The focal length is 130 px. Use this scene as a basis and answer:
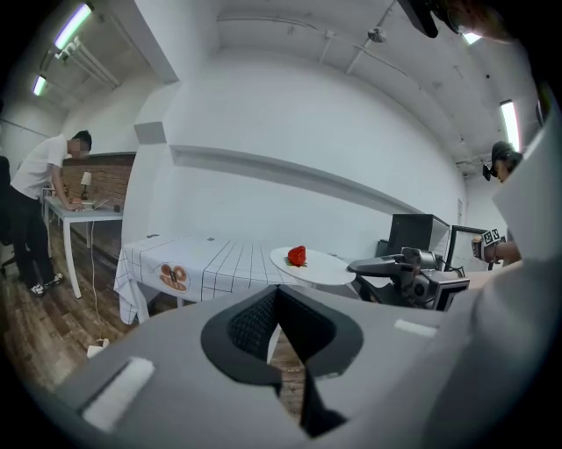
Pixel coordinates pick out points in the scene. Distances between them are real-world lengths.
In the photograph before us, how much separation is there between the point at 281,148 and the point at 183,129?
2.659 feet

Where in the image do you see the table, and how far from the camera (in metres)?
(203,260), 0.490 metres

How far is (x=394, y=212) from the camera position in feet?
3.854

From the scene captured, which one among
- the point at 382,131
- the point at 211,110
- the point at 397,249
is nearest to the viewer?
the point at 397,249

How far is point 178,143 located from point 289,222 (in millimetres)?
1094

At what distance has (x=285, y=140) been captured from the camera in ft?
2.824

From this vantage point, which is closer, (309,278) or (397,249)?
(309,278)

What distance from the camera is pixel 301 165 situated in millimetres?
903

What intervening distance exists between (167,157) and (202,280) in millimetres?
1055

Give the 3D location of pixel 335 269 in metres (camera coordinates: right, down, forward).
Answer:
(0.095, 0.080, 0.214)

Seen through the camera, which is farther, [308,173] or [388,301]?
[308,173]

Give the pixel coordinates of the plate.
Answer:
[327, 266]

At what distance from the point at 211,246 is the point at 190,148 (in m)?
0.820

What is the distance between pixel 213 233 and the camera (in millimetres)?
1014

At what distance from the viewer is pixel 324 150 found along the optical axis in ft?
2.922

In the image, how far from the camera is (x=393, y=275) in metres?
0.167

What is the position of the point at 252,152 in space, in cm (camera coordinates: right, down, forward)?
(-19.4, -50.4, 85.1)

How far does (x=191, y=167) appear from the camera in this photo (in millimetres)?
948

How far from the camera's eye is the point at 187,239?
2.316ft

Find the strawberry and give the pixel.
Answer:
[297, 256]
